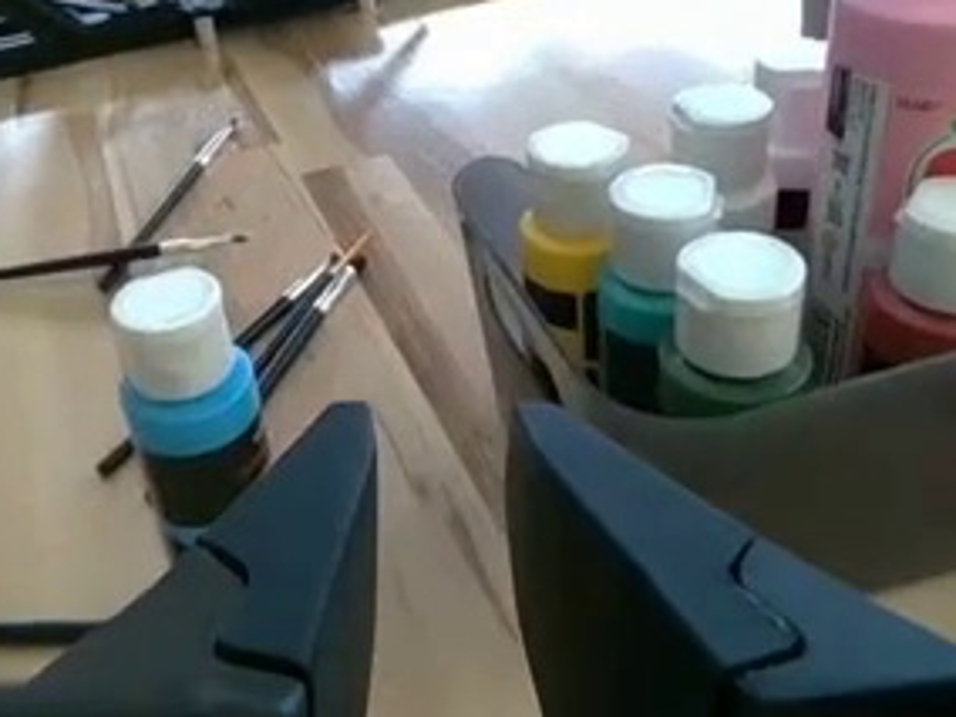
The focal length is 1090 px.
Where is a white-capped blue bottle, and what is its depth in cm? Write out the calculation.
Pixel: (190, 398)
Edges: (130, 423), (253, 378)
Span in pixels = sqrt((253 - 130)^2 + (423 - 378)^2) = 131 px
Actual span: about 3.2 cm
Depth = focal length * actual span / span in pixels = 1090 * 3.2 / 131 = 26.6 cm
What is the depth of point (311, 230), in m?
0.478
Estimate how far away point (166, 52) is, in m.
0.691
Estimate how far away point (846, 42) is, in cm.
27.3
